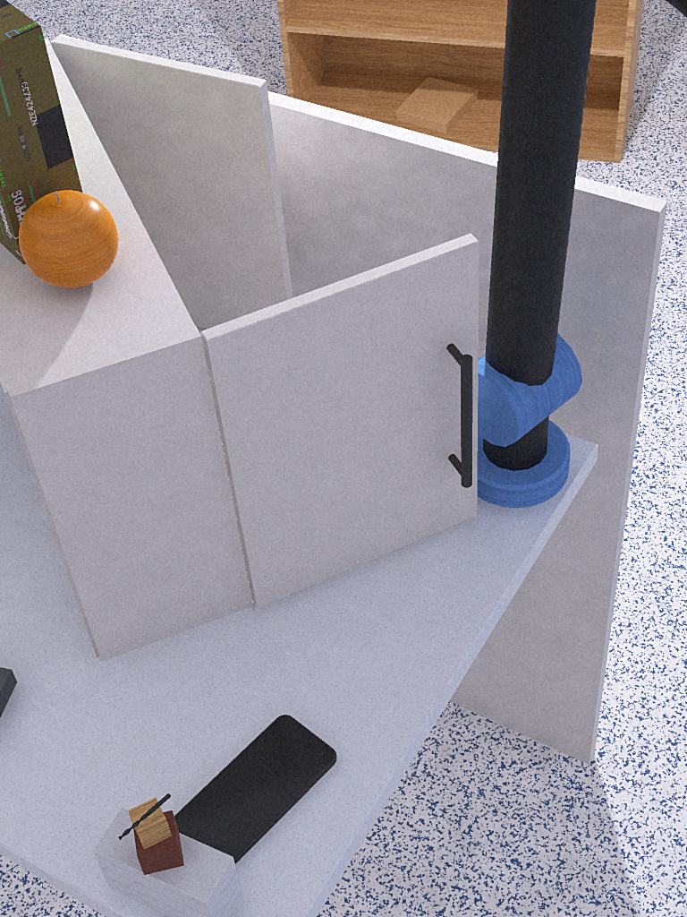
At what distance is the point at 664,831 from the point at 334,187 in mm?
1100

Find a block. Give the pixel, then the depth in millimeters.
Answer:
(174, 887), 1093 millimeters

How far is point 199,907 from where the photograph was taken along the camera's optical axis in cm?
109.8

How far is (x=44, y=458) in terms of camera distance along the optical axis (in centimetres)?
112.2

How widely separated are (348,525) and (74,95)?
0.508 m

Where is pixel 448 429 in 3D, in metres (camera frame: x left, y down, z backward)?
(-0.101, -0.028, -1.307)

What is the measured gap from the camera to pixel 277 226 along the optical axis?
1.471m

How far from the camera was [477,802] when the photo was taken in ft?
6.815

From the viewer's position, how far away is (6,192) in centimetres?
112.4

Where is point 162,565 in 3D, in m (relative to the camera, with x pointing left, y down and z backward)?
(0.169, 0.100, -1.270)

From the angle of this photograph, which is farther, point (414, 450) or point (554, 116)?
point (414, 450)

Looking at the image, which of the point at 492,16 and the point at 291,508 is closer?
the point at 291,508

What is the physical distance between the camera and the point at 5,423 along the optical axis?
1.567 meters

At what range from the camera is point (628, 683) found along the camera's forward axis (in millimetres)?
2203

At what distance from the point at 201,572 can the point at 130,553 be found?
0.085 m

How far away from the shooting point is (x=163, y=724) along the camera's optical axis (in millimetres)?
1279

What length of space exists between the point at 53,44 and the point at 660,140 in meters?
2.089

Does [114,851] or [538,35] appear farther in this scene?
[114,851]
